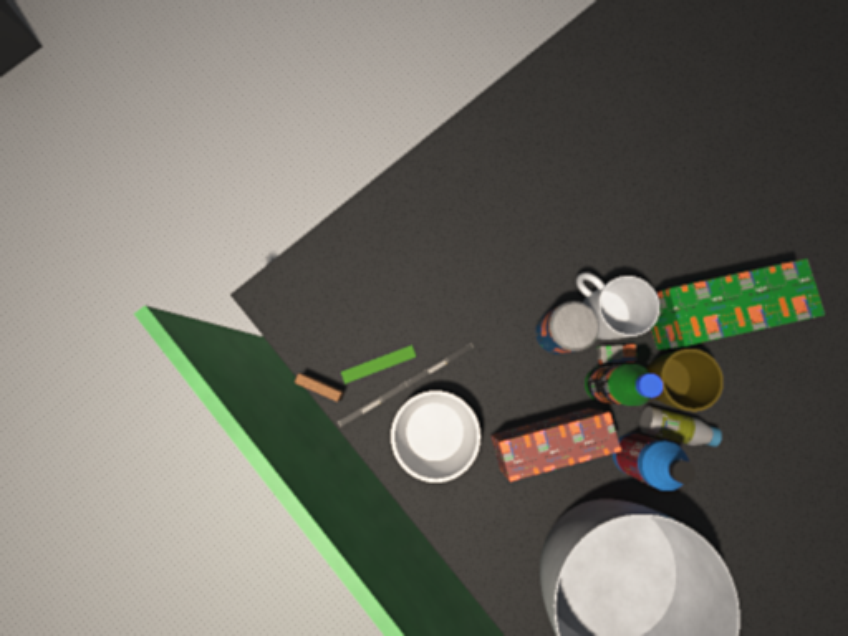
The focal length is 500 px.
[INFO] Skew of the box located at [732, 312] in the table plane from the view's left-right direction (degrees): 12°
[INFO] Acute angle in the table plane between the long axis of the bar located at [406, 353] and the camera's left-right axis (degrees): 21°
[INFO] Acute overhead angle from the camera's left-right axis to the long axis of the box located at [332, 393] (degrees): 24°
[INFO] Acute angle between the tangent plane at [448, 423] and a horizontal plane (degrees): 0°
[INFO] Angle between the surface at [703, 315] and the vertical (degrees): 90°
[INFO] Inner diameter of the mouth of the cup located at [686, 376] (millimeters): 86 mm
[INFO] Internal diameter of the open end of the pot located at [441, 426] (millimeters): 127 mm
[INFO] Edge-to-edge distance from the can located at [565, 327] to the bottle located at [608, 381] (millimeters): 47 mm
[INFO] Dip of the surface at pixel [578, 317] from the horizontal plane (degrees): 0°
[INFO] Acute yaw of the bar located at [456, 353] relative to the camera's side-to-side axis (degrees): 31°
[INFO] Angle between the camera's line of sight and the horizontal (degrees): 83°
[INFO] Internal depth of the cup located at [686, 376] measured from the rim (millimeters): 76 mm
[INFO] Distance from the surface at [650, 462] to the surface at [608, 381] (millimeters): 124 mm
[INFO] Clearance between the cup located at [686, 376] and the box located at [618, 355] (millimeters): 21 mm
